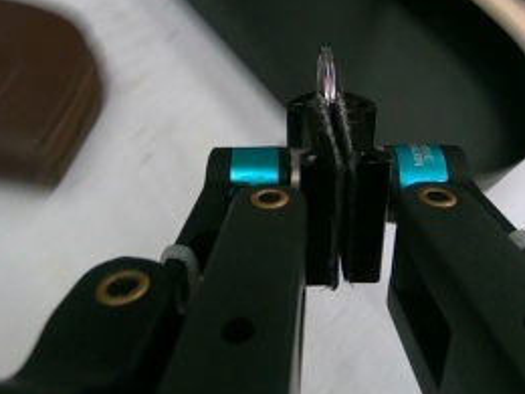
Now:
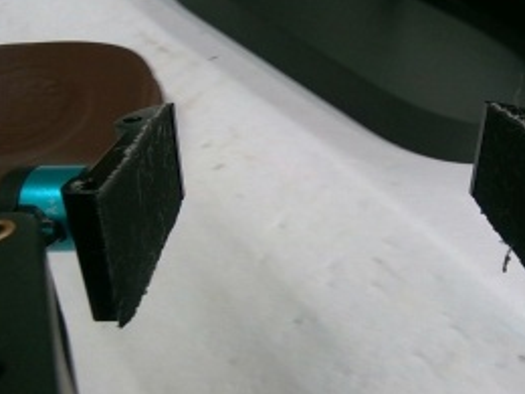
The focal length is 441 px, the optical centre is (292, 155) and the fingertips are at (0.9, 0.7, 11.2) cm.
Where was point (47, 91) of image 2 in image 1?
out of view
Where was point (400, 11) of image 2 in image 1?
[381, 22]
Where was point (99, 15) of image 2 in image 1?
out of view
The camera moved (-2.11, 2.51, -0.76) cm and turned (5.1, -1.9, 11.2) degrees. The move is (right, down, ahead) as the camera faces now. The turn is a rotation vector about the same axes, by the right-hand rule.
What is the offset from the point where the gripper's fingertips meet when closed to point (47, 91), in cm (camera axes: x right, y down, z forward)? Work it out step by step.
Match in image 1: out of view, so can't triangulate
Depth by eye ≈ 19.2 cm
Right of the camera = (x - centre x) * depth / focal length = (47 - 292) * 19.2 / 441 = -10.7 cm
Down from the camera = (y - centre y) * depth / focal length = (91 - 155) * 19.2 / 441 = -2.8 cm
Offset = (right, down, depth) - fingertips = (-10.7, -2.8, 19.2) - (0.9, 0.7, 11.2) = (-11.6, -3.5, 8.0) cm
Between the fingers? no
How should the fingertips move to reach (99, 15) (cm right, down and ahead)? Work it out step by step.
Match in image 1: out of view, so can't triangulate
Depth by eye ≈ 27.7 cm
Right of the camera = (x - centre x) * depth / focal length = (99 - 292) * 27.7 / 441 = -12.1 cm
Down from the camera = (y - centre y) * depth / focal length = (15 - 155) * 27.7 / 441 = -8.8 cm
Offset = (right, down, depth) - fingertips = (-12.1, -8.8, 27.7) - (0.9, 0.7, 11.2) = (-13.0, -9.5, 16.5) cm
Between the fingers? no
